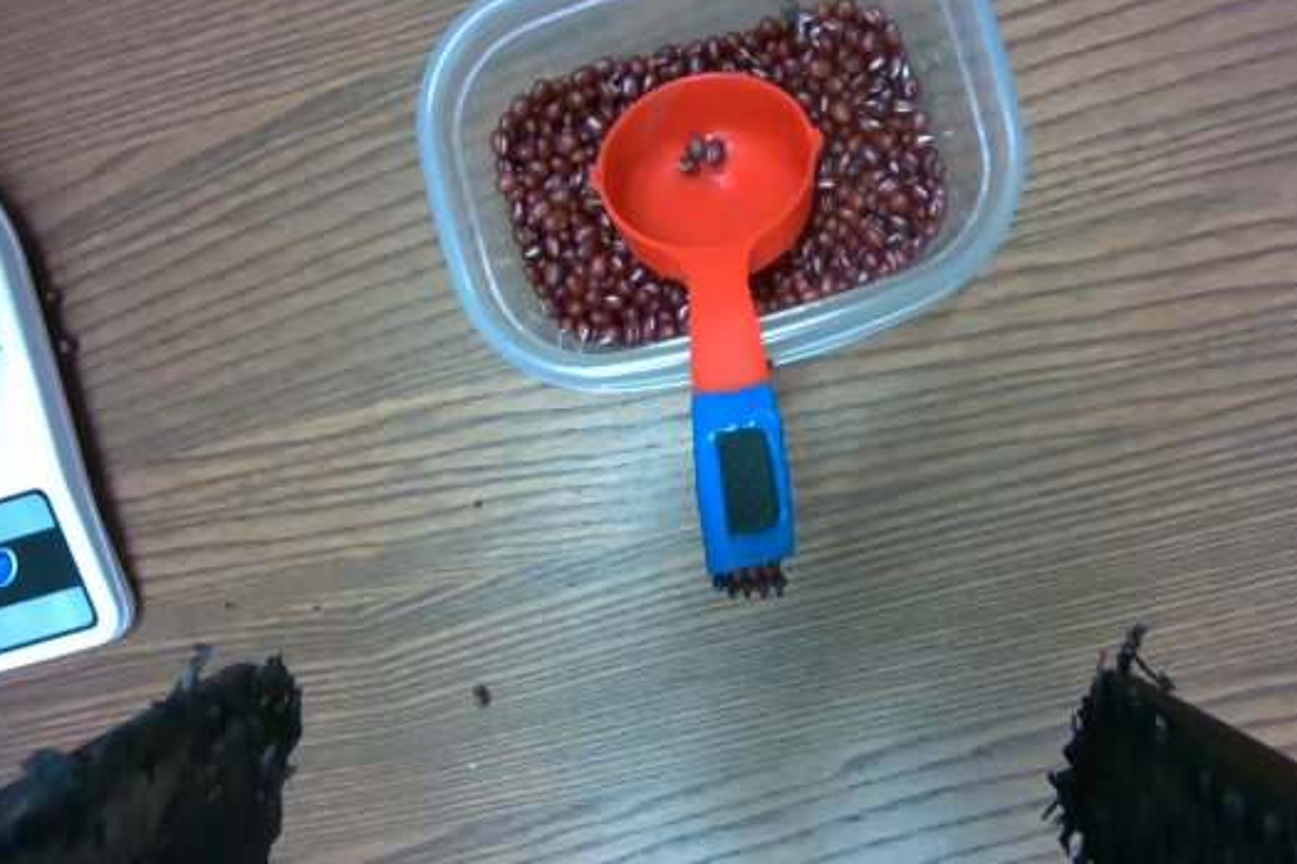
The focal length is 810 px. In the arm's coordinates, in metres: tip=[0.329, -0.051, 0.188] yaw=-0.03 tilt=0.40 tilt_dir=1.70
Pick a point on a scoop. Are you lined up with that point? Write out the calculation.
Scoop: at (709, 224)
Where the gripper would land: (723, 544)
Offset right in the image ≈ -0.008 m
Offset up in the image ≈ 0.090 m
Image right, in the arm's axes = (cos(yaw), sin(yaw)) = (cos(-0.03), sin(-0.03)) = (1.000, -0.030)
Image up, in the arm's axes = (-sin(yaw), cos(yaw)) = (0.030, 1.000)
Move = offset right * image right + offset up * image up = -0.008 * (1.000, -0.030) + 0.090 * (0.030, 1.000) = (-0.005, 0.090) m
Target = tip + move = (0.329, -0.051) + (-0.005, 0.090) = (0.324, 0.039) m
Distance to move = sqrt((-0.005)^2 + 0.090^2) = 0.090 m
Lined up (within 0.02 m)? 0.090 >= 0.02, so no
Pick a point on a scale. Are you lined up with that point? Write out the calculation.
Scale: at (21, 600)
Where the gripper would land: (723, 544)
Offset right in the image ≈ -0.267 m
Offset up in the image ≈ -0.042 m
Image right, in the arm's axes = (cos(yaw), sin(yaw)) = (cos(-0.03), sin(-0.03)) = (1.000, -0.030)
Image up, in the arm's axes = (-sin(yaw), cos(yaw)) = (0.030, 1.000)
Move = offset right * image right + offset up * image up = -0.267 * (1.000, -0.030) + (-0.042) * (0.030, 1.000) = (-0.268, -0.034) m
Target = tip + move = (0.329, -0.051) + (-0.268, -0.034) = (0.061, -0.085) m
Distance to move = sqrt((-0.268)^2 + (-0.034)^2) = 0.270 m
Lined up (within 0.02 m)? 0.270 >= 0.02, so no
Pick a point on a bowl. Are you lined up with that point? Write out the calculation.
Bowl: at (555, 21)
Where the gripper would land: (723, 544)
Offset right in the image ≈ -0.049 m
Offset up in the image ≈ 0.142 m
Image right, in the arm's axes = (cos(yaw), sin(yaw)) = (cos(-0.03), sin(-0.03)) = (1.000, -0.030)
Image up, in the arm's axes = (-sin(yaw), cos(yaw)) = (0.030, 1.000)
Move = offset right * image right + offset up * image up = -0.049 * (1.000, -0.030) + 0.142 * (0.030, 1.000) = (-0.045, 0.143) m
Target = tip + move = (0.329, -0.051) + (-0.045, 0.143) = (0.284, 0.092) m
Distance to move = sqrt((-0.045)^2 + 0.143^2) = 0.150 m
Lined up (within 0.02 m)? 0.150 >= 0.02, so no
